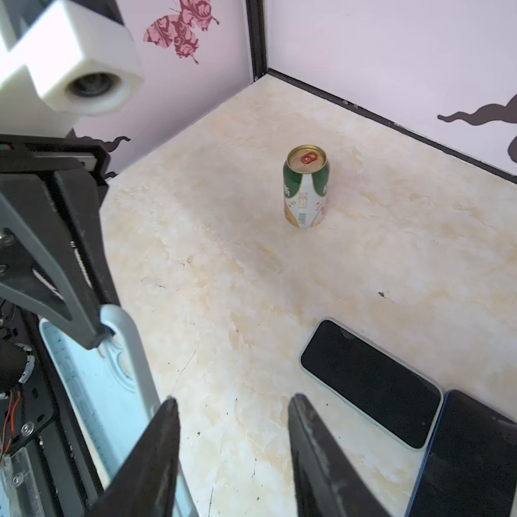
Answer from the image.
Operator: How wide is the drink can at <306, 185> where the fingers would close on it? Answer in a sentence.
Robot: A gripper closing on the drink can at <306, 185> needs an opening of about 6.1 centimeters.
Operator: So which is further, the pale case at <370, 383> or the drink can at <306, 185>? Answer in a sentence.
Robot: Between the pale case at <370, 383> and the drink can at <306, 185>, the greater distance from the camera belongs to the drink can.
